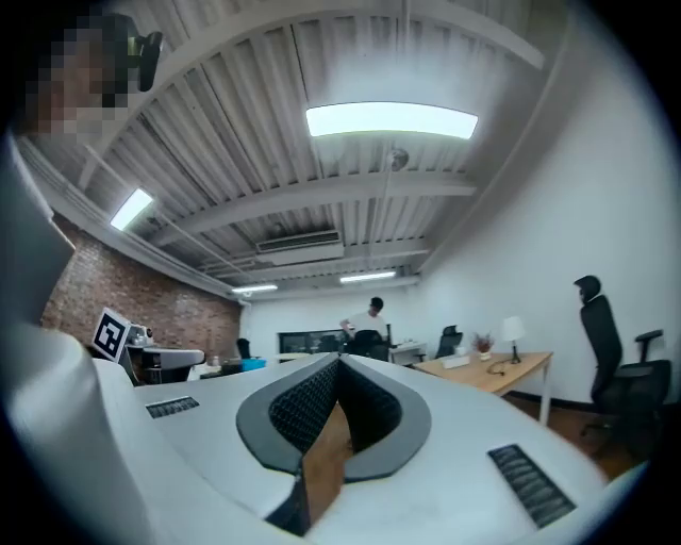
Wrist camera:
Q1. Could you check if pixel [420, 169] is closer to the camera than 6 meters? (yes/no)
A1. yes

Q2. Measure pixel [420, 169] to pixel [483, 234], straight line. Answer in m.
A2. around 2.81 meters

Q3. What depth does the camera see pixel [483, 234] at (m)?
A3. around 3.84 meters

